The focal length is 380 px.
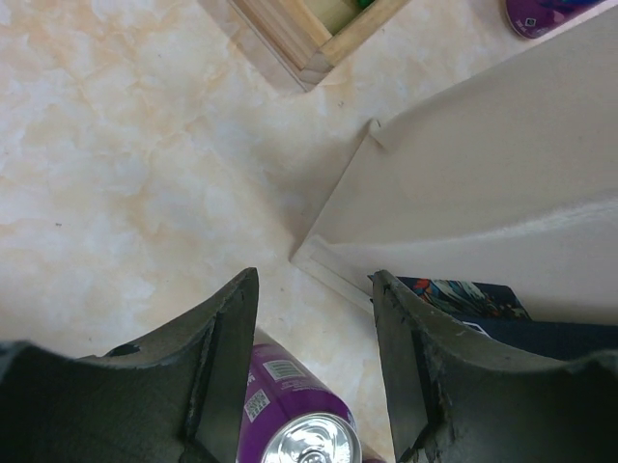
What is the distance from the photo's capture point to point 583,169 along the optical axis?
0.17 m

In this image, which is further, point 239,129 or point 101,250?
point 239,129

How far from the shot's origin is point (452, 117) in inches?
9.45

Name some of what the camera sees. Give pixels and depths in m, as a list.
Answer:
- upright purple can (294, 424): 0.179 m
- worktop (126, 145): 0.262 m

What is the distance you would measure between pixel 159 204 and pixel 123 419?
23.5 centimetres

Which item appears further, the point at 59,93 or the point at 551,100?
the point at 59,93

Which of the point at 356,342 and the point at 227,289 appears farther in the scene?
the point at 356,342

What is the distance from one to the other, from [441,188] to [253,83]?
169 mm

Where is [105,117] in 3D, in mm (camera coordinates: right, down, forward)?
(-143, -79, 258)

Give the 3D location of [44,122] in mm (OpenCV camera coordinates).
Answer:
(-176, -72, 244)

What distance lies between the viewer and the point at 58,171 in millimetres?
246

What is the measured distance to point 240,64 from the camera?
0.964 feet

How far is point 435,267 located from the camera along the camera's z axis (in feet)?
0.70

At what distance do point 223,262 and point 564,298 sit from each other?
0.21m

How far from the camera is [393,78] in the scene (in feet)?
1.13

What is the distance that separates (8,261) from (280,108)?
8.46 inches

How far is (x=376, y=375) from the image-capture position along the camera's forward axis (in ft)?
1.07

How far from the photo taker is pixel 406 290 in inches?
4.70
